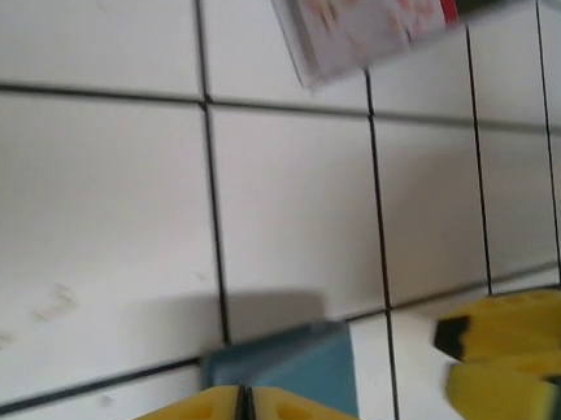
Looking through the camera, the surface at x=416, y=73 is about 297 millimetres away.
The estimated depth of the surface at x=221, y=189 from the camera is 207 millimetres.
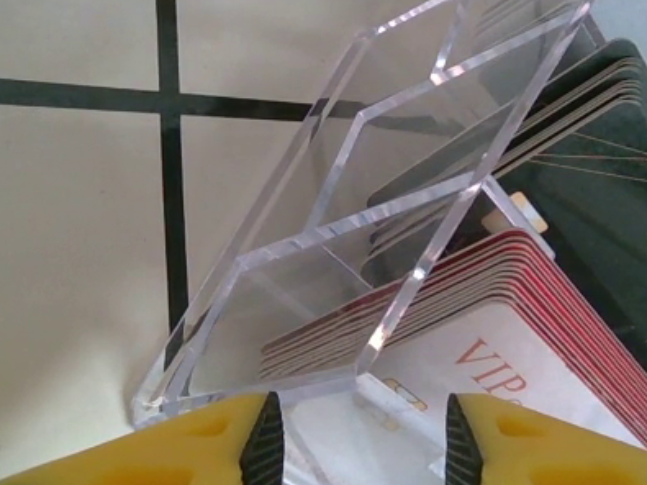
Looking through the camera, the surface at x=171, y=446 is about 77 millimetres away.
The estimated depth of the surface at x=15, y=233 from the camera is 102 millimetres.
